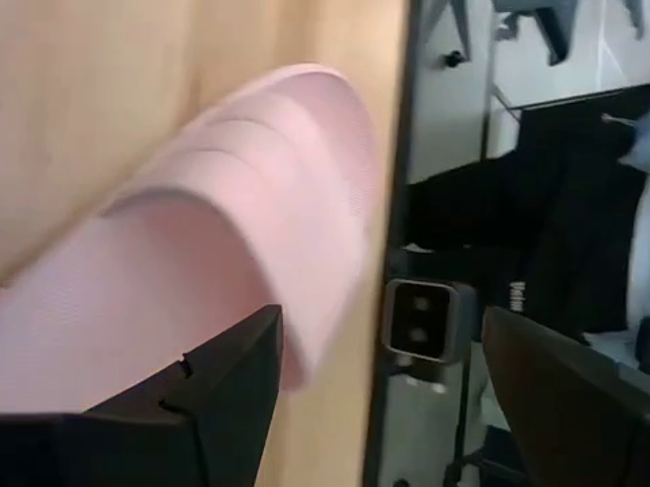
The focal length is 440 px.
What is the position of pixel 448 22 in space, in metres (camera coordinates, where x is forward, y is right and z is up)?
(1.695, 0.486, 0.867)

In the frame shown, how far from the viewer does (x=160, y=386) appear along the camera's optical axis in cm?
6.6

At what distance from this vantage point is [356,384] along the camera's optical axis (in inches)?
10.86

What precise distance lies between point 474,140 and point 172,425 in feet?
6.472

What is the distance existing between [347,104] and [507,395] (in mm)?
170

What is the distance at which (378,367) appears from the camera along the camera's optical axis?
0.284 meters

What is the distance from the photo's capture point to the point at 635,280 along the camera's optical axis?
1.777 feet

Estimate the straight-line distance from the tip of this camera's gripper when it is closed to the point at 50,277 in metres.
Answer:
0.110

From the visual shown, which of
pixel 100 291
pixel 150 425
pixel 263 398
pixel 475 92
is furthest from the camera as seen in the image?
pixel 475 92

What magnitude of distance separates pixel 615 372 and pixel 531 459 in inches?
1.03

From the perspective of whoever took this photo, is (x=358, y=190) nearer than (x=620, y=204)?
Yes

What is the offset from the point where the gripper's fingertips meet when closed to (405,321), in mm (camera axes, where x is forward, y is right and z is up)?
(149, 33, -26)

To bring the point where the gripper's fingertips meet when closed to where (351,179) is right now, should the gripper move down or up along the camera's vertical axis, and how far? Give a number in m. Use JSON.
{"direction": "up", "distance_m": 0.053}

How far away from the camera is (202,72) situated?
194mm

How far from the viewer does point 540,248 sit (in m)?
0.597

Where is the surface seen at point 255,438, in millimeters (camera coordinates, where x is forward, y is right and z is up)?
(83, -13, -37)

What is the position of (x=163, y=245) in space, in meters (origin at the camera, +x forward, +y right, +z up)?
(0.164, -0.059, -0.001)

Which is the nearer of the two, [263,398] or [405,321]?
[263,398]

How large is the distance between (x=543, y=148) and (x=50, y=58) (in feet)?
2.120

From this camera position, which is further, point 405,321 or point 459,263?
point 459,263

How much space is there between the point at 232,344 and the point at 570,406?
0.195ft

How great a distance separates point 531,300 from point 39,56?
61.5 centimetres

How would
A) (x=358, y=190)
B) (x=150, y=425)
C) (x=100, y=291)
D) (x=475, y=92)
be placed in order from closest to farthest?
(x=150, y=425), (x=100, y=291), (x=358, y=190), (x=475, y=92)

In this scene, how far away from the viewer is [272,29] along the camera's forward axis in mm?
220

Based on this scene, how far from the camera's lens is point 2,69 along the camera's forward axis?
145 millimetres

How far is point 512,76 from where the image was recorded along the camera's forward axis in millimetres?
2072

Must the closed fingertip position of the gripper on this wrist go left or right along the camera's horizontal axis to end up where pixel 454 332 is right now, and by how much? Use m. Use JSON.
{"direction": "right", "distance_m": 0.057}
